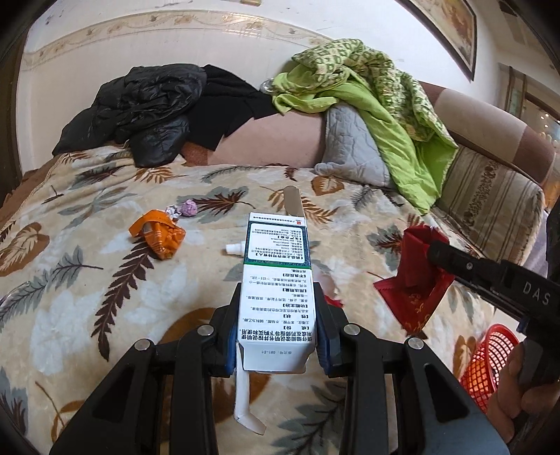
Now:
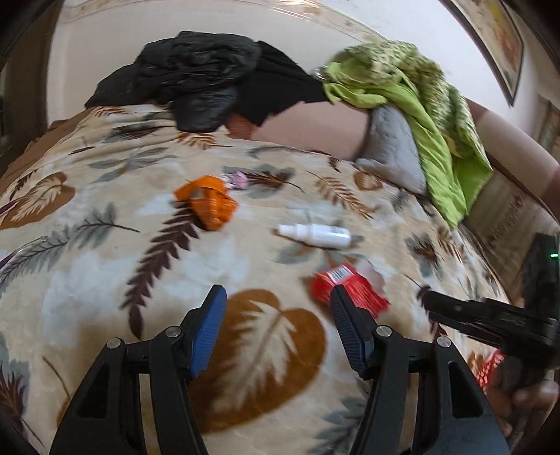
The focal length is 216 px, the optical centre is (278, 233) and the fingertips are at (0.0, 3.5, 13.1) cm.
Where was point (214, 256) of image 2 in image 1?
[167, 283]
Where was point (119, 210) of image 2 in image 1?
[85, 251]
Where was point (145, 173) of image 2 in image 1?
[104, 215]
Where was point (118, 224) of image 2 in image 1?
[86, 264]
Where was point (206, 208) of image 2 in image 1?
[155, 240]
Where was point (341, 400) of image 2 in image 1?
[296, 408]
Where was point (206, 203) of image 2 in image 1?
[154, 236]
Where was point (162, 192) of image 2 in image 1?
[120, 231]
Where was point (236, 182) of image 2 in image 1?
[186, 210]
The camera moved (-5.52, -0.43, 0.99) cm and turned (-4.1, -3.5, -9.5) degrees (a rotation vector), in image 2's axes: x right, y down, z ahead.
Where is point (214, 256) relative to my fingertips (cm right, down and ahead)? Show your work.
Same point in image 1: (167, 283)
Lens distortion: too large to triangulate
Depth by eye ≈ 23.2 cm
Right of the camera ≈ -7.2 cm
Down from the camera ≈ 2.6 cm
Offset = (right, down, depth) − fingertips = (-7.2, 2.6, 23.2) − (0.0, 3.5, 13.1) = (-7.2, -0.9, 10.1) cm
If I closed now, would that point be between the fingertips? no
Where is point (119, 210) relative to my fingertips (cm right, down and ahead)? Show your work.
Same point in image 1: (85, 251)
Lens distortion: too large to triangulate
Depth by eye ≈ 20.7 cm
Right of the camera ≈ -19.3 cm
Down from the camera ≈ -2.8 cm
Offset = (right, down, depth) − fingertips = (-19.3, -2.8, 20.7) − (0.0, 3.5, 13.1) = (-19.3, -6.3, 7.6) cm
If I closed now, would that point be between the fingertips? no
